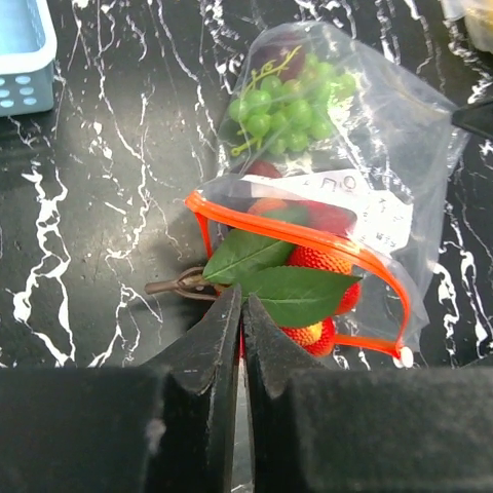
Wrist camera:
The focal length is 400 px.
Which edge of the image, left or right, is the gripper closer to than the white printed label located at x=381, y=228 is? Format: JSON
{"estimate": "left"}
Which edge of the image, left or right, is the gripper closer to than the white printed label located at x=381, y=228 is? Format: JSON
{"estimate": "left"}
